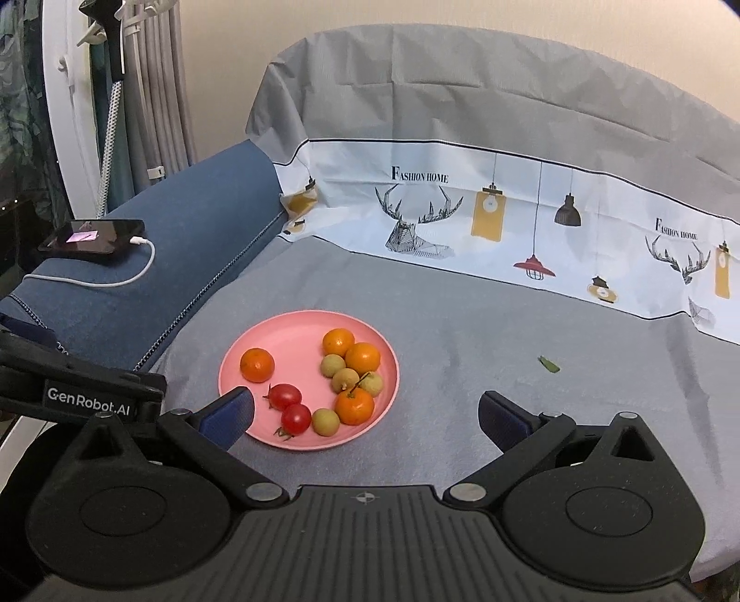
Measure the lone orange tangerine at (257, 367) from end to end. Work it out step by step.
Real size ≈ 4.1 cm
Edges: (257, 347), (257, 383)
Size in the image = 383 − 347 = 36 px
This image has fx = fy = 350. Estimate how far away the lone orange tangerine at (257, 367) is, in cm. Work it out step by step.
Depth = focal length × real size ÷ size in the image = 350 × 4.1 ÷ 36 = 39.9 cm
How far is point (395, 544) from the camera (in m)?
0.045
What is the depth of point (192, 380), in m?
0.372
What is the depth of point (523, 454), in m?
0.069
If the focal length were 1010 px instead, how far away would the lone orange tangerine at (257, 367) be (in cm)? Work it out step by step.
Depth = focal length × real size ÷ size in the image = 1010 × 4.1 ÷ 36 = 115.0 cm
